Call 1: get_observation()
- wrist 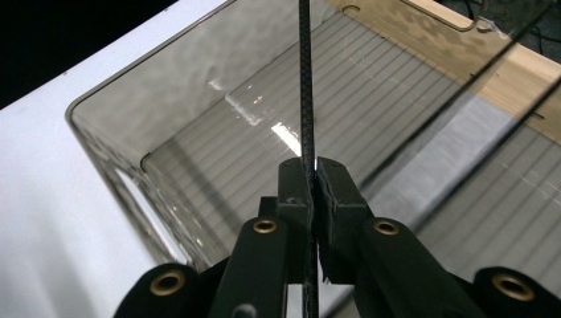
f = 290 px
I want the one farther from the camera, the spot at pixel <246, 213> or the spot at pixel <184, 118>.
the spot at pixel <184, 118>
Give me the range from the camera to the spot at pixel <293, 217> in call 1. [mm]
74 millimetres
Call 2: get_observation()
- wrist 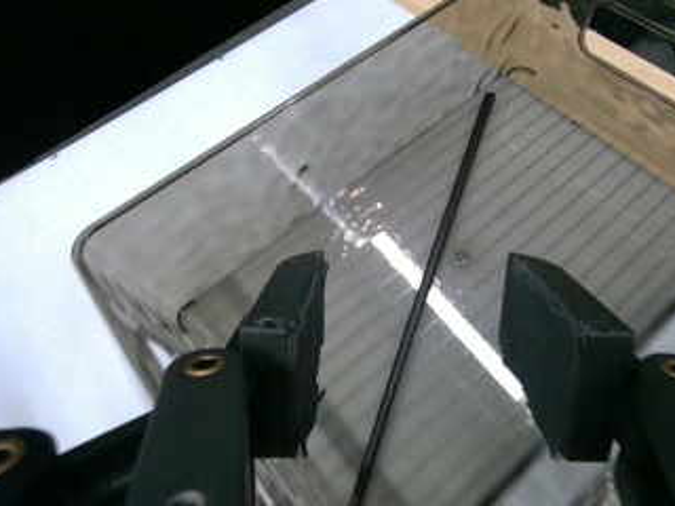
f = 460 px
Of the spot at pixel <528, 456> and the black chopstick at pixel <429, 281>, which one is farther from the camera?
the black chopstick at pixel <429, 281>
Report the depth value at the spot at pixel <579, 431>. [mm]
70 millimetres
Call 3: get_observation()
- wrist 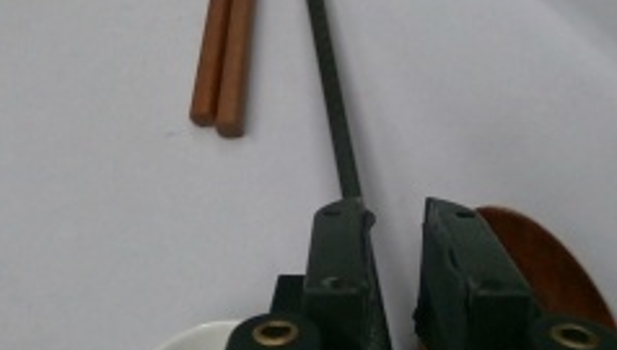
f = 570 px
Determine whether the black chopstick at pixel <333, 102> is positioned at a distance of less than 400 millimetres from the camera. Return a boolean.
true
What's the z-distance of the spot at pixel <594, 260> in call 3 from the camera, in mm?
132 millimetres
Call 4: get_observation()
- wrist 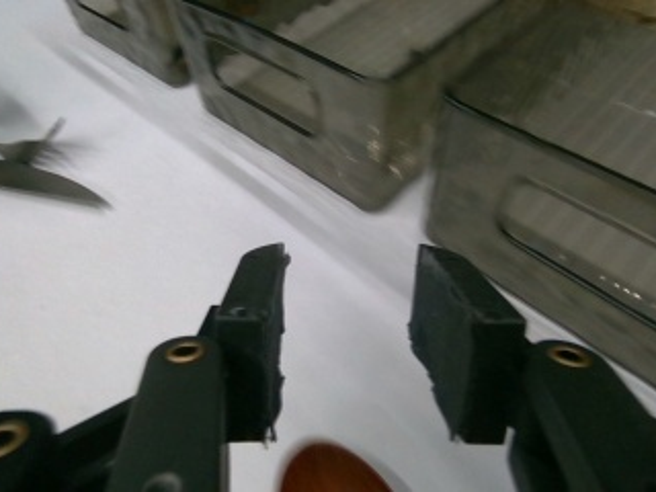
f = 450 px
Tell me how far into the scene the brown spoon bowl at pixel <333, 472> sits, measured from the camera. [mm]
141 millimetres
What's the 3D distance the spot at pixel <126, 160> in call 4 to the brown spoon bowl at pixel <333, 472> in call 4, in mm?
215 millimetres
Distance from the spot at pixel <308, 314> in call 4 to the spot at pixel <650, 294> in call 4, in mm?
141 millimetres
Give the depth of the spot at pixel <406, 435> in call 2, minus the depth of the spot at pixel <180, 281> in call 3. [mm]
46 millimetres
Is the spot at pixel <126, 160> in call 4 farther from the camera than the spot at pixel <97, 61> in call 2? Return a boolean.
false
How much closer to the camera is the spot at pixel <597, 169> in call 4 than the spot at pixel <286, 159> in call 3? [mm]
31 millimetres
